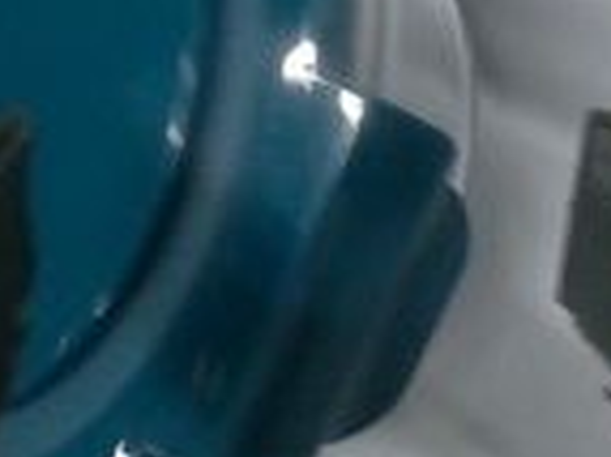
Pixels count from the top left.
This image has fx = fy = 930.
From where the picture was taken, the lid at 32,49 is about 14.5 centimeters away.
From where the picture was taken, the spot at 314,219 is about 10.4 centimeters away.
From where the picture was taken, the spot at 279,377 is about 10.9 centimeters away.
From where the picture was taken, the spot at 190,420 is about 11.1 centimeters away.
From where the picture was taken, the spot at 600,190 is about 9.8 centimeters away.
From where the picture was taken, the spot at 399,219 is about 11.0 centimeters away.
